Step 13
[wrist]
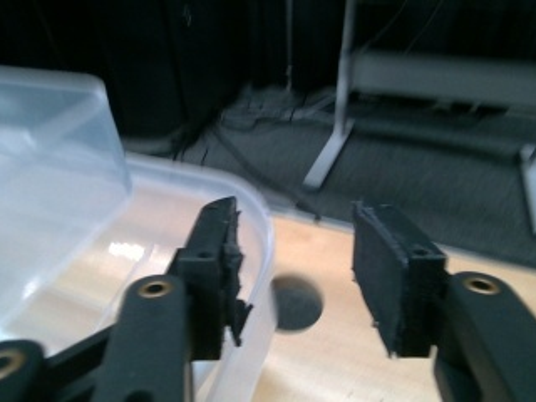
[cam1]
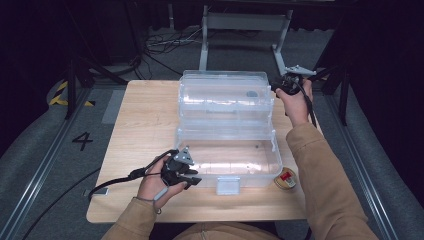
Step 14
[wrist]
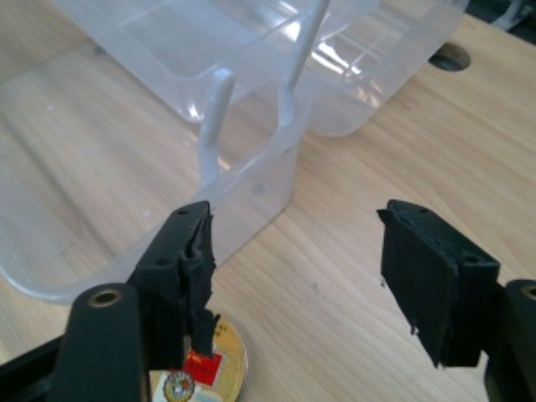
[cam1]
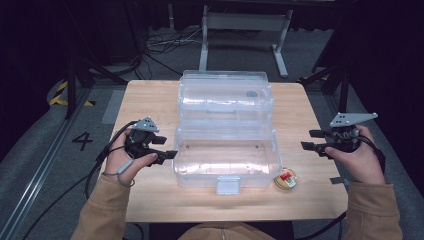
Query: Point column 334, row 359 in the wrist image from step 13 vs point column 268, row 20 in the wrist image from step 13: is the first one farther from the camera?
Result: no
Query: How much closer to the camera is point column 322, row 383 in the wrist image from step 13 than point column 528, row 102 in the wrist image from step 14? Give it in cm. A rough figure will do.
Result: 14cm
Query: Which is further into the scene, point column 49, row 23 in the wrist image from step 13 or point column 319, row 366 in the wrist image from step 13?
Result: point column 49, row 23 in the wrist image from step 13
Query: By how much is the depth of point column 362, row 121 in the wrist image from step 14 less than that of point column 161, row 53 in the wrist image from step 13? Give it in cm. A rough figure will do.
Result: 105cm
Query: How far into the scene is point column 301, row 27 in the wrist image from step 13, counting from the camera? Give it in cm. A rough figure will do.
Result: 175cm
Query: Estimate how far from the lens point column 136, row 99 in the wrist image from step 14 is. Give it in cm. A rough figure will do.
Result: 36cm
